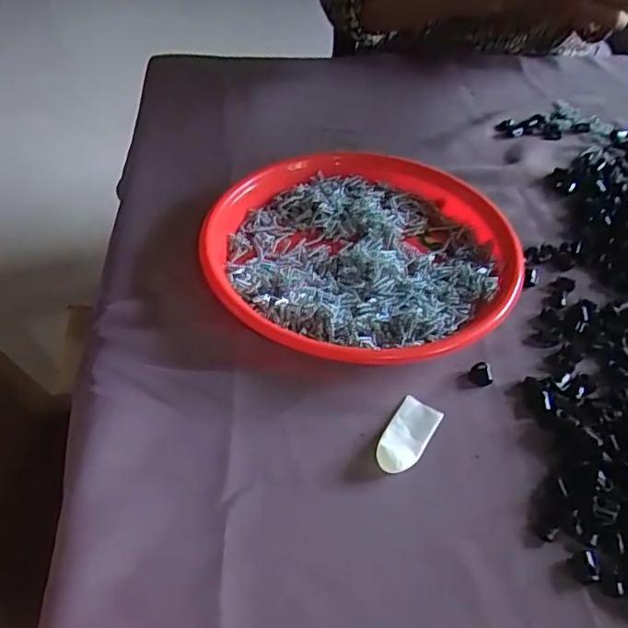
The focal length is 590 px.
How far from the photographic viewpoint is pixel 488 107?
2.089 feet

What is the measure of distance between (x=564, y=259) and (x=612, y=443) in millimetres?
174

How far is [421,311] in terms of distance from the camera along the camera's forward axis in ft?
1.337

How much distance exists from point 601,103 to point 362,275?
1.336ft

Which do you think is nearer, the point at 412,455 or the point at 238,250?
the point at 412,455

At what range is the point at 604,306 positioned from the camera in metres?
0.437

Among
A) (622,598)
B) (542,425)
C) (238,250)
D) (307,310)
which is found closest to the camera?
(622,598)

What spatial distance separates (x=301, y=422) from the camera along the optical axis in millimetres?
363

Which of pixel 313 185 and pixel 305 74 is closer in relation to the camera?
pixel 313 185

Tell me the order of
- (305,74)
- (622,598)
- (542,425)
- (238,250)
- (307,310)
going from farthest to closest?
(305,74)
(238,250)
(307,310)
(542,425)
(622,598)

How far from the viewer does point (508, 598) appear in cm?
30.0

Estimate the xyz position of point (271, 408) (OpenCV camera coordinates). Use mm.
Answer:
(-27, 59, 368)

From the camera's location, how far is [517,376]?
15.51 inches

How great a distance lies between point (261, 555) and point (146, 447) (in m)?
0.097

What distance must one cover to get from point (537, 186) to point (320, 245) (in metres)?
0.221

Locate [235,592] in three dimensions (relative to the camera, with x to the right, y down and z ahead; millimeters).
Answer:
(-40, 140, 296)

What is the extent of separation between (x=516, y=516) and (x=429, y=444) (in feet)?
0.201

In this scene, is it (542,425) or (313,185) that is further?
(313,185)

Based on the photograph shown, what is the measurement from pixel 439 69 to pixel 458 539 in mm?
563

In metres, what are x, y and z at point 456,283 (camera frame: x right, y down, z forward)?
(0.104, -0.023, 0.432)

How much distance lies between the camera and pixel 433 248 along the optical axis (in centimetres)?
47.2

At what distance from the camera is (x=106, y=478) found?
0.337 meters

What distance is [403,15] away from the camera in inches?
23.83
